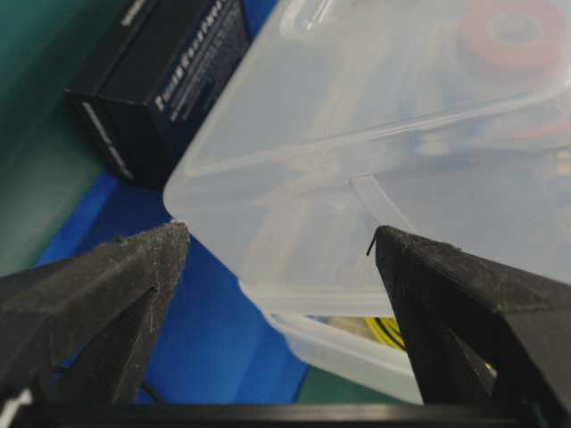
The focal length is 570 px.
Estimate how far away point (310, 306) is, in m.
0.280
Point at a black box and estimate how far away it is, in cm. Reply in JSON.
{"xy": [145, 89], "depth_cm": 31.1}
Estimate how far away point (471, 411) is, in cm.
8.8
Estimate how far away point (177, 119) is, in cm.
34.2
